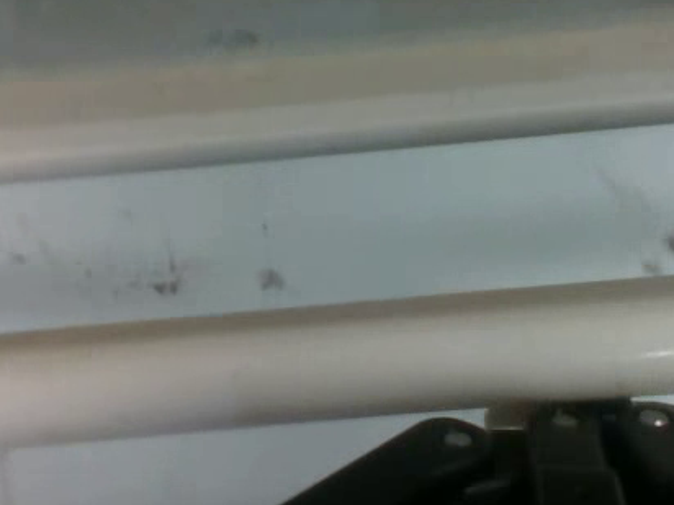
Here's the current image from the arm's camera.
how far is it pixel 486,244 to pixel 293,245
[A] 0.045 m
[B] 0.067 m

[B]

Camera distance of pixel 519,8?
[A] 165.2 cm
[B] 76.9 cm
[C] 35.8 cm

[C]

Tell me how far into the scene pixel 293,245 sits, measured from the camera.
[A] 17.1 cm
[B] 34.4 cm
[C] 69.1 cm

[B]

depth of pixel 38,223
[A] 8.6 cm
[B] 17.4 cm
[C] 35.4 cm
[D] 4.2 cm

[C]

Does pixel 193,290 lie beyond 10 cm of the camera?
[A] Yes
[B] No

[A]

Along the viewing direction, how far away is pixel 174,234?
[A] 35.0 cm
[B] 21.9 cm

[A]

